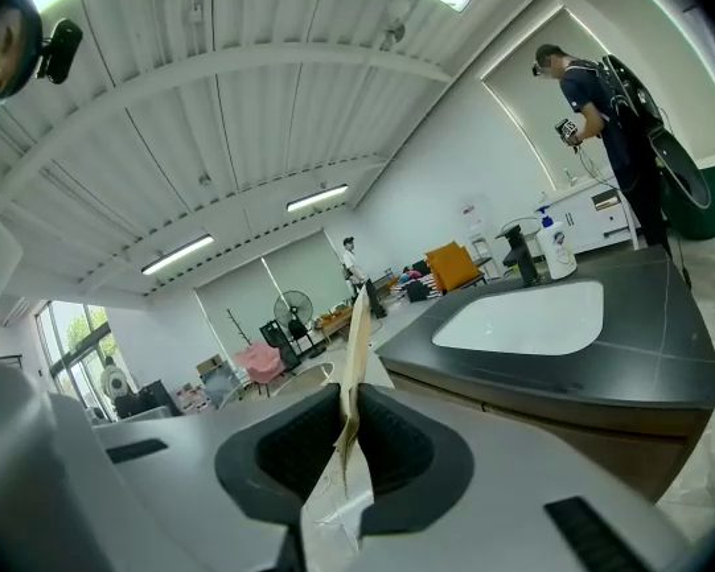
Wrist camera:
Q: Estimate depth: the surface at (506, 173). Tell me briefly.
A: Roughly 2.16 m from the viewpoint.
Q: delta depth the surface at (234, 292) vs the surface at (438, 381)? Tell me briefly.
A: The surface at (234, 292) is farther by 3.73 m.
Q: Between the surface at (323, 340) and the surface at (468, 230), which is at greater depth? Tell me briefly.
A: I'd go with the surface at (323, 340).
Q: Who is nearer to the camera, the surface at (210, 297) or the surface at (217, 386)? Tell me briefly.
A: The surface at (217, 386) is the nearer one.
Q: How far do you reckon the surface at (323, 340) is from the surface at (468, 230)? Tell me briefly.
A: Best guess: 3.74 m.
